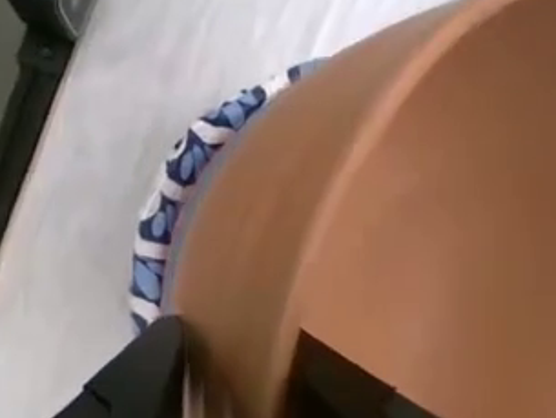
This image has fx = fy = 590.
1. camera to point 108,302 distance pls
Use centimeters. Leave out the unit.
30.4
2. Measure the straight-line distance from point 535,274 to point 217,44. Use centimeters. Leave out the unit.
20.9
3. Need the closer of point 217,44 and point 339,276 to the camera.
point 339,276
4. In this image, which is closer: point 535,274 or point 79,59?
point 535,274
